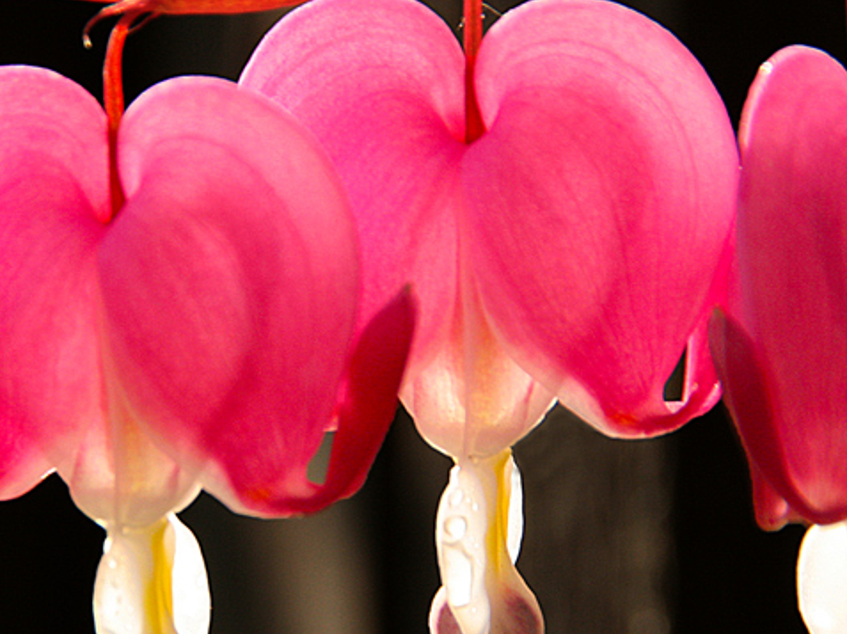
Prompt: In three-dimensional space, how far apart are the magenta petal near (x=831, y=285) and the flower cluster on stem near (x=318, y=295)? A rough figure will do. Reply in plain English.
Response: A string stretched from the magenta petal near (x=831, y=285) to the flower cluster on stem near (x=318, y=295) would measure 2 cm.

